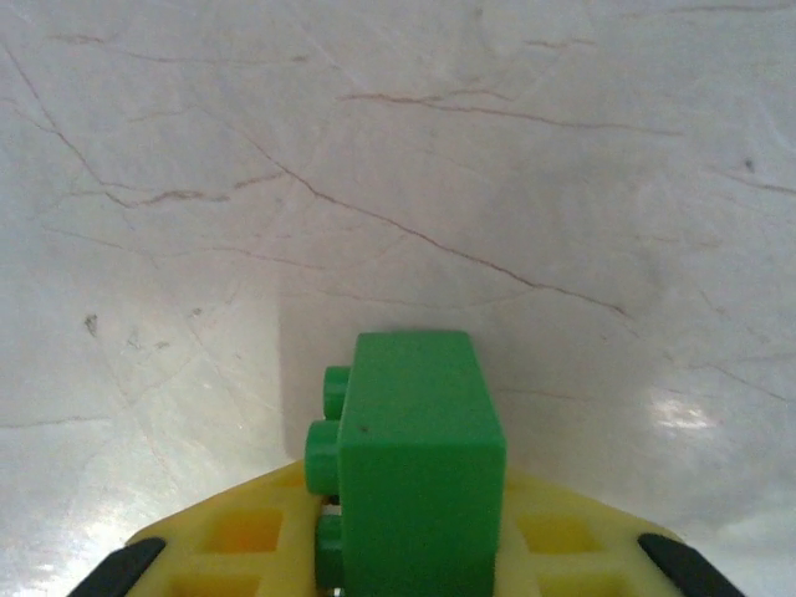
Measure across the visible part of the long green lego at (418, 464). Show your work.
Real span: about 2.6 cm
Edge pixels: (305, 464), (505, 464)
Apparent span = 505 - 305 = 200 px
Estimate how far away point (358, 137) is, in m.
0.077
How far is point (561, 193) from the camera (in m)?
0.073
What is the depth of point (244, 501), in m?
0.072
